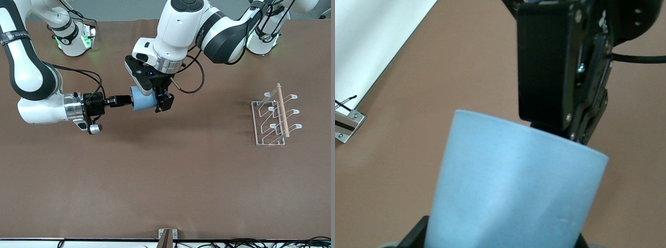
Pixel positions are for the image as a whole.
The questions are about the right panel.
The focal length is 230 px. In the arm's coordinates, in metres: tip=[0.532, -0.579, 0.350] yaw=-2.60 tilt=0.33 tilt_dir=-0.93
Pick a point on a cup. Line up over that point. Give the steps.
Cup: at (510, 208)
Spot straight below the gripper: (497, 231)
Gap right in the picture ~ 0.014 m
Gap up in the picture ~ 0.018 m
Picture right, in the arm's axes = (cos(yaw), sin(yaw)) = (cos(-2.60), sin(-2.60)) = (-0.857, -0.516)
Picture up, in the arm's axes = (-sin(yaw), cos(yaw)) = (0.516, -0.857)
Move = gap right * picture right + gap up * picture up = 0.014 * (-0.857, -0.516) + 0.018 * (0.516, -0.857) = (-0.003, -0.023) m
New position = tip + move = (0.532, -0.579) + (-0.003, -0.023) = (0.529, -0.602) m
Length of the move = sqrt((-0.003)**2 + (-0.023)**2) = 0.023 m
Lined up already (within 0.02 m)? 0.023 >= 0.02, so no
